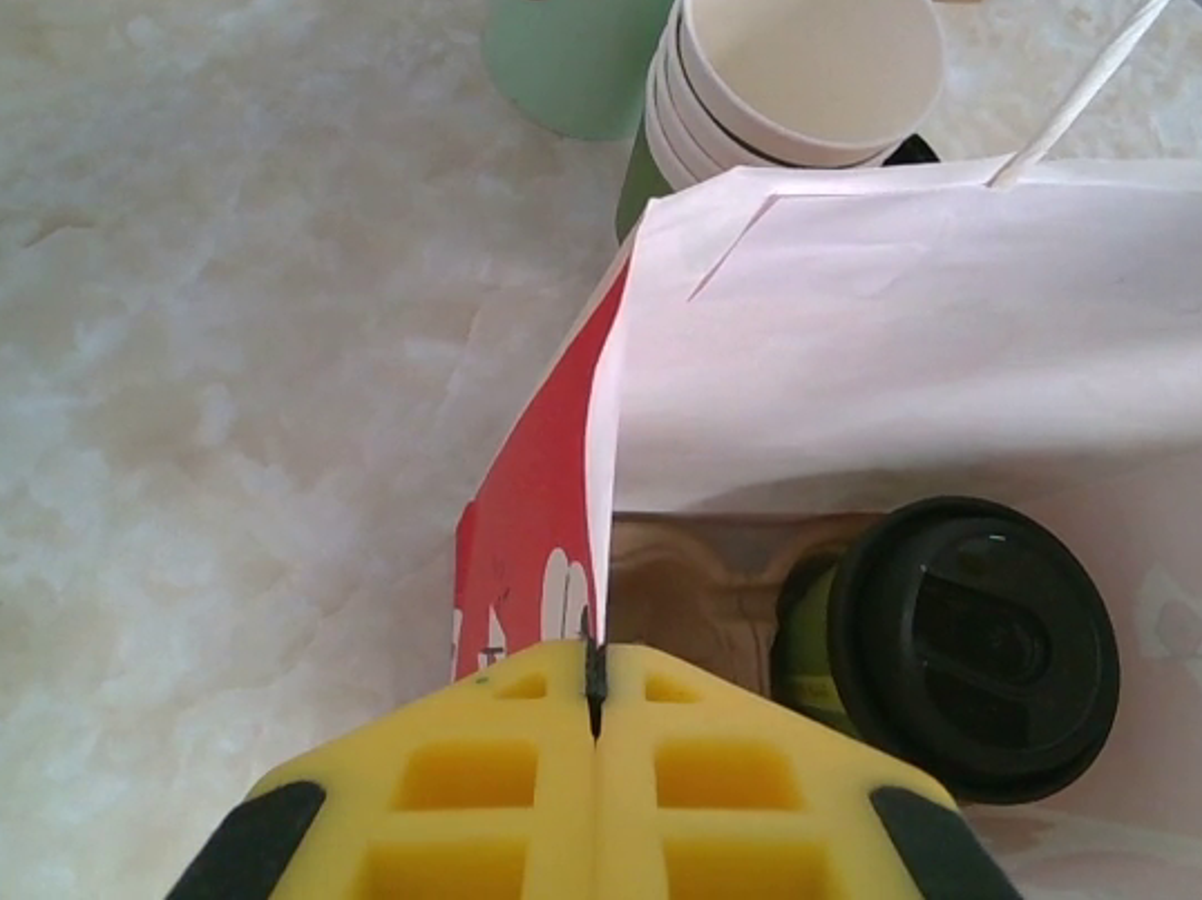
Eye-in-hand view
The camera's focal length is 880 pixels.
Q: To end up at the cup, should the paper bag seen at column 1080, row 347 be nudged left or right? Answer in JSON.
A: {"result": "left"}
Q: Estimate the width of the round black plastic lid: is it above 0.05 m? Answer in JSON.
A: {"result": true}
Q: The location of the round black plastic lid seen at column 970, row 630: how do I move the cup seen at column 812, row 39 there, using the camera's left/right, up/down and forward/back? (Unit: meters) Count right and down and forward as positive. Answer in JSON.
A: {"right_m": 0.029, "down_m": 0.194, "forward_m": -0.064}
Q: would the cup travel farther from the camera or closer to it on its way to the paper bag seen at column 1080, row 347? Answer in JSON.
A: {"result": "closer"}
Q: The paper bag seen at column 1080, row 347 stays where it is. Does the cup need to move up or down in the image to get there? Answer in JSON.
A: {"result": "down"}
